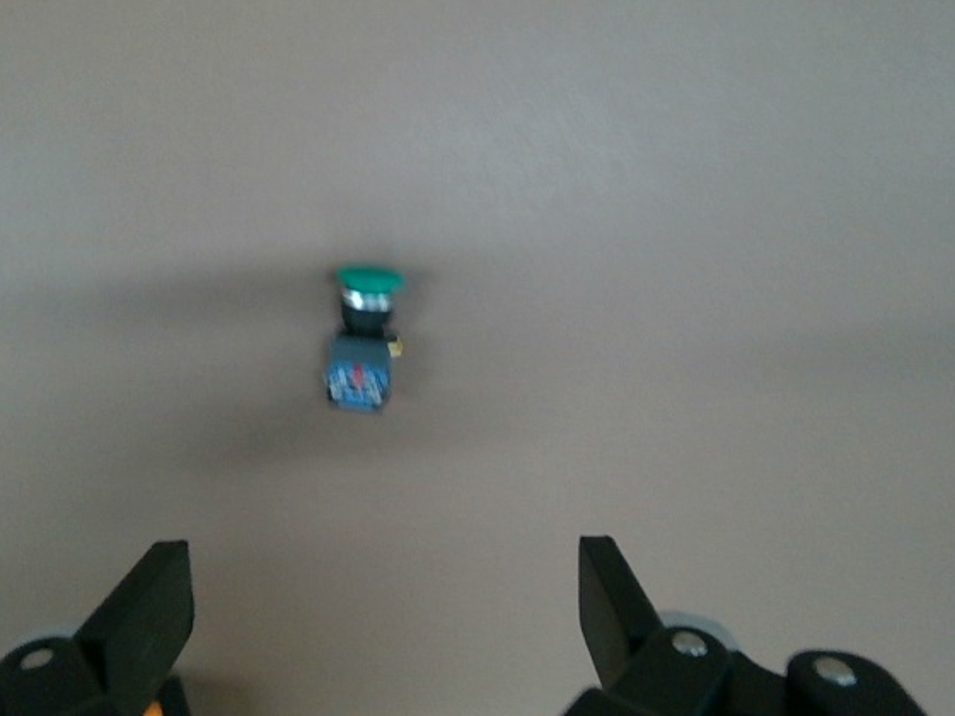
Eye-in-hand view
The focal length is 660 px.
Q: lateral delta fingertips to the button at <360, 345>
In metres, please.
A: 0.026 m left or so.
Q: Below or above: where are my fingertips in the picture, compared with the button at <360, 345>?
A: In the picture, the fingertips are below the button at <360, 345>.
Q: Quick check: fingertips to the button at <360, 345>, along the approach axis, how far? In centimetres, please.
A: Still 21.4 cm.
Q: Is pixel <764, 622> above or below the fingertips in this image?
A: Pixel <764, 622> appears below the fingertips in the image.
